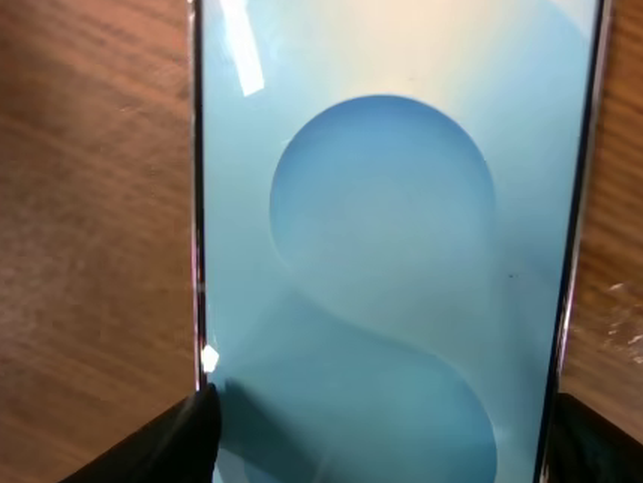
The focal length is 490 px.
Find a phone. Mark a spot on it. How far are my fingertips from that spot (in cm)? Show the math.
Where the fingertips would meet: at (382, 415), depth ≈ 9.5 cm
Phone: at (396, 81), depth ≈ 8.7 cm
Forward = object depth - fingertip depth = 8.7 - 9.5 = -0.8 cm
Right of the fingertips ≈ 0.2 cm
Down from the fingertips ≈ -6.3 cm
Total distance = √(forward² + right² + down²) = √((-0.8)² + 0.2² + (-6.3)²) = 6.4 cm
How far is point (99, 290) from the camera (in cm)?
10.2
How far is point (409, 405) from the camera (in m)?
0.10
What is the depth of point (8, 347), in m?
0.11
